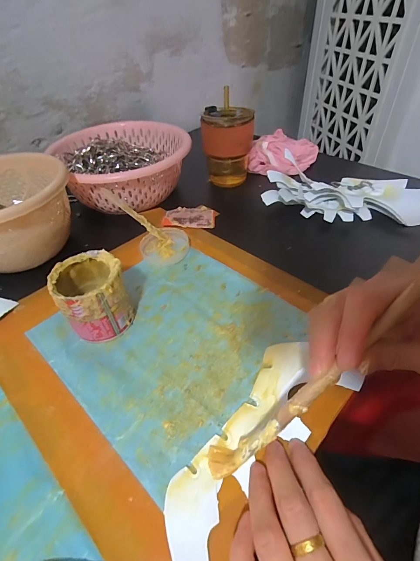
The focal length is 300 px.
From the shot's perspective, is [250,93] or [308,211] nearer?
[308,211]

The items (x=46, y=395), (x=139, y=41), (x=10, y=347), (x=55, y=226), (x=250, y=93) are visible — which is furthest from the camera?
(x=250, y=93)

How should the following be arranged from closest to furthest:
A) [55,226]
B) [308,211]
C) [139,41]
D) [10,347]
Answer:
1. [10,347]
2. [55,226]
3. [308,211]
4. [139,41]

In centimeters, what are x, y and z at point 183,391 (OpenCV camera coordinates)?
(-2.4, 10.1, 27.6)

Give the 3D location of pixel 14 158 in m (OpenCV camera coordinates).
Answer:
(-0.273, -0.171, 0.424)

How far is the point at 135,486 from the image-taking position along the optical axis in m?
0.227

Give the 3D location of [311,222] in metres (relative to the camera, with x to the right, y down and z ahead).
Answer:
(0.153, -0.088, 0.457)

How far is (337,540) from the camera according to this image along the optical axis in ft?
0.579

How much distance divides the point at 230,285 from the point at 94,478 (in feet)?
0.754

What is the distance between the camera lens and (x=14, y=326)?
0.339m

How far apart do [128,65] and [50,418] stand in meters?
0.600

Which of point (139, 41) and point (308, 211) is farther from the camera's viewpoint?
point (139, 41)

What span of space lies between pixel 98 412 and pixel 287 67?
0.973m

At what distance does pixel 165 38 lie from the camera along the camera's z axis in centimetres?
58.3

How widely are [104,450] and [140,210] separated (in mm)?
342

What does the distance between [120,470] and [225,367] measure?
120mm

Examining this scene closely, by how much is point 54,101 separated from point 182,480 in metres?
0.592

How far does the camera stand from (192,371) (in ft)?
0.954

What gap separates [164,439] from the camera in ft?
0.813

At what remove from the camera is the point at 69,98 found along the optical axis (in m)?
0.528

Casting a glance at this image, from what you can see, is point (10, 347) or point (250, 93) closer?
point (10, 347)

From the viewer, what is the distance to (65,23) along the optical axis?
472 millimetres

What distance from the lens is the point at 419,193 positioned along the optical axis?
17.71 inches
